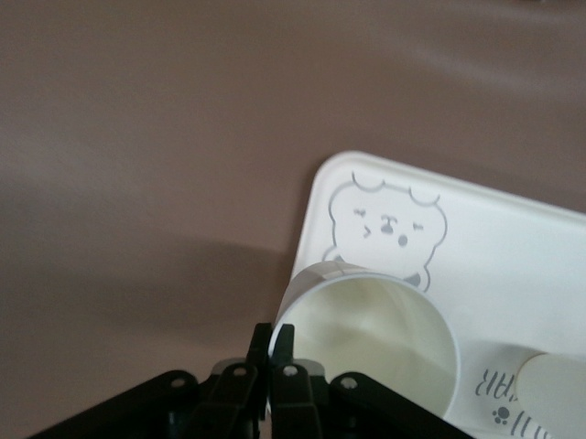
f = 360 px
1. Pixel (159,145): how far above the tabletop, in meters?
0.000
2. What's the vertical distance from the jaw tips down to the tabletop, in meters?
0.114
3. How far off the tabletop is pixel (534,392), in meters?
0.020
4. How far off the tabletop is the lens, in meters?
0.278
